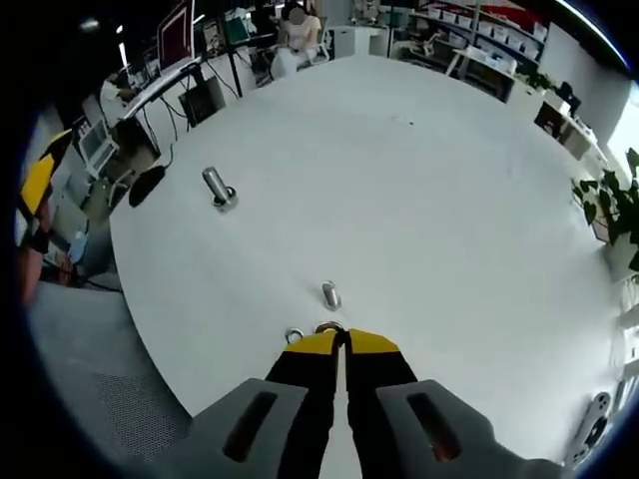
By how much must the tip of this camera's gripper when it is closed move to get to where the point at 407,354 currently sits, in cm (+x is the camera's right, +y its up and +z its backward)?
(5.6, -5.9, -4.6)

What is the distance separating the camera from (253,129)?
0.366 meters

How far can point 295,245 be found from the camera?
23.4cm

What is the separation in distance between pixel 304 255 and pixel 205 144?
1.180 feet

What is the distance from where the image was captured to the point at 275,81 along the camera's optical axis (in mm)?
525

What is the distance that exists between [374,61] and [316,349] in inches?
38.41

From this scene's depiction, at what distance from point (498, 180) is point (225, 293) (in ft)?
1.492

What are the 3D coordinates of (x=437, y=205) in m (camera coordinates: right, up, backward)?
(0.134, 0.043, -0.259)

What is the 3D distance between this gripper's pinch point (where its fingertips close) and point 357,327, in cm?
6.9

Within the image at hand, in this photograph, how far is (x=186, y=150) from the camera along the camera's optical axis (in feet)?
1.175

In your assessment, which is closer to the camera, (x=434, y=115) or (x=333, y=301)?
(x=333, y=301)

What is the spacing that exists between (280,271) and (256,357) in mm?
96

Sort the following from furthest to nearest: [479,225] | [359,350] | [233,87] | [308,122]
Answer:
[233,87], [308,122], [479,225], [359,350]

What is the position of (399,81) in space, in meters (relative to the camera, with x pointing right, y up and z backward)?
(0.192, 0.485, -0.503)

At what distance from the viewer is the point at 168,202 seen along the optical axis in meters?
0.281

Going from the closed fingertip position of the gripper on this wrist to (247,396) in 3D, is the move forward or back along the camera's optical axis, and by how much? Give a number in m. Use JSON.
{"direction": "back", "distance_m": 0.082}

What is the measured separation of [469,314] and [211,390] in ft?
0.969

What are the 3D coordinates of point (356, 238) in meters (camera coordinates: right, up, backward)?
(0.021, -0.001, -0.238)

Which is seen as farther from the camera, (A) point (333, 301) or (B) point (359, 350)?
(A) point (333, 301)

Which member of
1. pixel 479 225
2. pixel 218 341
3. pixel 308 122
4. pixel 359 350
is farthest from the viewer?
pixel 308 122

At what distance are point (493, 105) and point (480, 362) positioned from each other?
811 millimetres

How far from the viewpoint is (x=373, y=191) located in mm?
271

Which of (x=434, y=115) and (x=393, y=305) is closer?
(x=393, y=305)

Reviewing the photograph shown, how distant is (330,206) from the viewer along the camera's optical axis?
0.260 metres

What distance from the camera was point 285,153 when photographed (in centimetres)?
31.7

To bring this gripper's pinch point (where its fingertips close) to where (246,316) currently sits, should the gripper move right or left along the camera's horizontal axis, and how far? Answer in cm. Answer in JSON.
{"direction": "left", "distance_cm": 10.7}

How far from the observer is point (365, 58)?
67.0 centimetres
